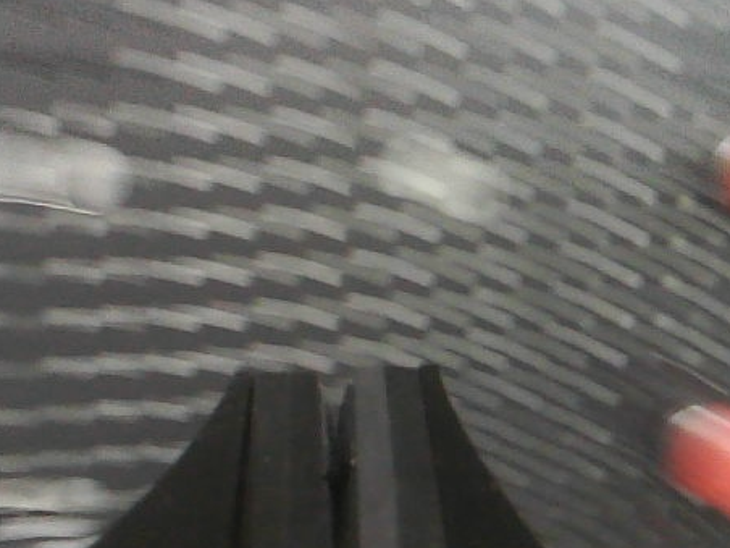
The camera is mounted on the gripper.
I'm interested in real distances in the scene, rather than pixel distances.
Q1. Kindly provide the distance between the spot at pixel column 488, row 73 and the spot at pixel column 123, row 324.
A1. ~14.4 centimeters

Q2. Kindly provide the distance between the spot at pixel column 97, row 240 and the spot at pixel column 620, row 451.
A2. ~22.0 centimeters

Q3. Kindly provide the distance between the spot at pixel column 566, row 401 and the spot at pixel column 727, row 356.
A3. ~7.8 centimeters

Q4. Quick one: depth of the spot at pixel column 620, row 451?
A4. Roughly 33.0 centimeters from the viewpoint.

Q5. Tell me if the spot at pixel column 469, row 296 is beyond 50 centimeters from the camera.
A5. Nope

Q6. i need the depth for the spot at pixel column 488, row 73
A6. Around 26.6 centimeters.

